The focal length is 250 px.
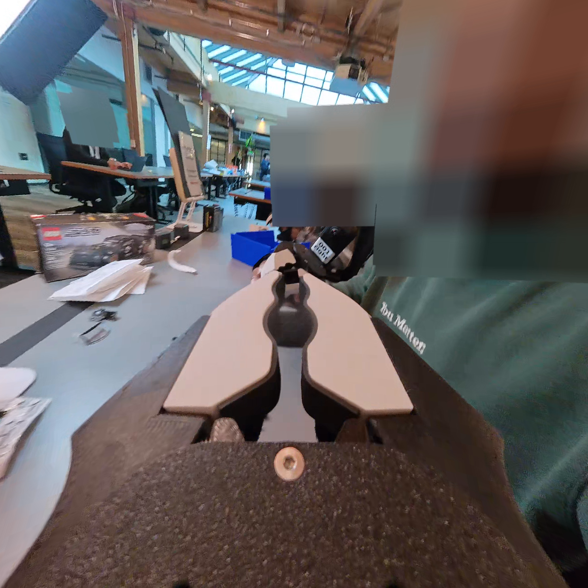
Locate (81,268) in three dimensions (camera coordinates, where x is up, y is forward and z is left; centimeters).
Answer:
(6.5, 62.6, 53.9)

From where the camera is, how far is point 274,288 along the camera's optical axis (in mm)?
112

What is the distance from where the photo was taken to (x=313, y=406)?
7.3 cm

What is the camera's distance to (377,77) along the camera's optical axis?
14.640 feet

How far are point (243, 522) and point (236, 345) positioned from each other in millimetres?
46

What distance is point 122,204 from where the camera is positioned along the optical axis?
3.953 m

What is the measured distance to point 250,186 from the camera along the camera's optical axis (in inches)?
157.44

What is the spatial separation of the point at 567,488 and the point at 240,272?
2.712 feet

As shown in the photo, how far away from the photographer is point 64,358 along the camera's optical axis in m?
0.394

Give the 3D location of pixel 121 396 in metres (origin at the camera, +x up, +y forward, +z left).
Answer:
(-0.027, 0.065, 0.045)

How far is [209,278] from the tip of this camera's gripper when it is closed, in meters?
0.687

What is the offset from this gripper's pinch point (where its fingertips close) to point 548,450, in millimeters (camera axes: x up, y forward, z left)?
(-138, 59, -210)

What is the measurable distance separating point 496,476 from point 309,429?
0.346 m

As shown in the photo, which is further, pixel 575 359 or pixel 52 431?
pixel 52 431

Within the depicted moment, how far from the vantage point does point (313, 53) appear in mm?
4281

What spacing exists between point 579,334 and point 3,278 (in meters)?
2.859

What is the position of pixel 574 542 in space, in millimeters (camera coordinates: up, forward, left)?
(-194, 192, -218)

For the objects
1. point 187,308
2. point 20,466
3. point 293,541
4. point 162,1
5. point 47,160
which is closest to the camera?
point 293,541

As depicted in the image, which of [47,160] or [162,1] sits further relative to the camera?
[162,1]

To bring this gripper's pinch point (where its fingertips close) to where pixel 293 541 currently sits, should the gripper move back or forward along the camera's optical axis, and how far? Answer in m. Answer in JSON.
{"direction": "back", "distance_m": 0.104}

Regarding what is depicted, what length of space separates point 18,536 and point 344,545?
34.7 centimetres

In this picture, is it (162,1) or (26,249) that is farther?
(162,1)

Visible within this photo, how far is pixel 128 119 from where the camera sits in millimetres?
4446

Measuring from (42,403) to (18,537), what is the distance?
0.497 feet

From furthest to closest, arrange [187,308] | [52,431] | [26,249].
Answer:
[26,249], [187,308], [52,431]

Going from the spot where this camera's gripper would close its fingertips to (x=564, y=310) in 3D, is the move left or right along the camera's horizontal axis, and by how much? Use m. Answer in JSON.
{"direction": "right", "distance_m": 0.230}

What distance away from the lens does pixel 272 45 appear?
13.884ft
